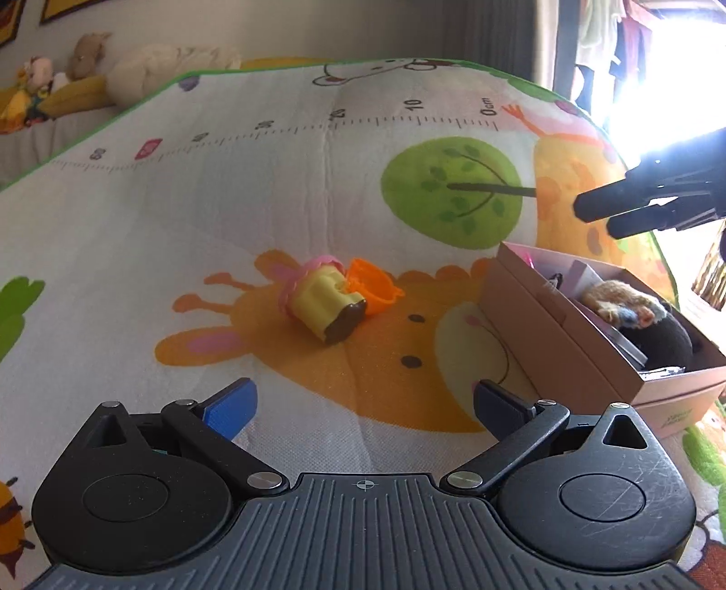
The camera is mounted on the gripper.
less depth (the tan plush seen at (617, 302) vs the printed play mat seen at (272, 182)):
the tan plush
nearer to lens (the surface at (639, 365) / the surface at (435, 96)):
the surface at (639, 365)
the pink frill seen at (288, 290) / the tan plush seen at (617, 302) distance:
27 centimetres
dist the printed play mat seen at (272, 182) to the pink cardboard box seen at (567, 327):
32 centimetres
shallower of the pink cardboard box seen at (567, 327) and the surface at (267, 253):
the pink cardboard box seen at (567, 327)
